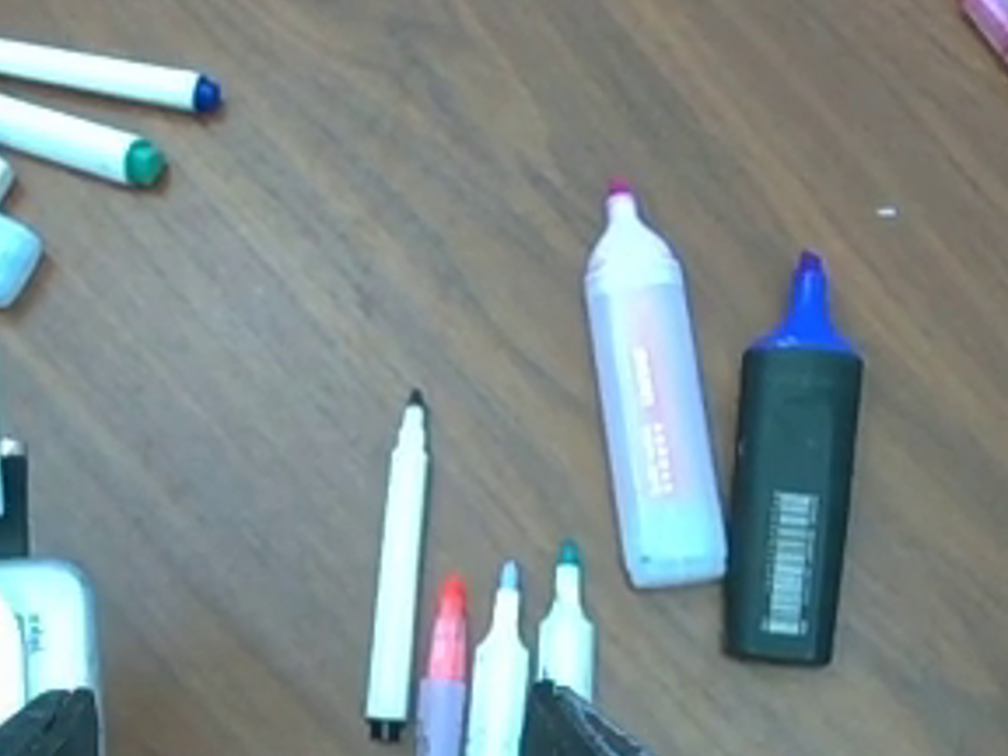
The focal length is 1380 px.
**Can you estimate how long the black highlighter at (792, 484) is (cm)?**
10 cm

**Find the distance between the black highlighter at (792, 484) and the camera. Use cm.**
32 cm

**Check whether the black highlighter at (792, 484) measures more than 4 cm from side to side. Return a boolean.**
false

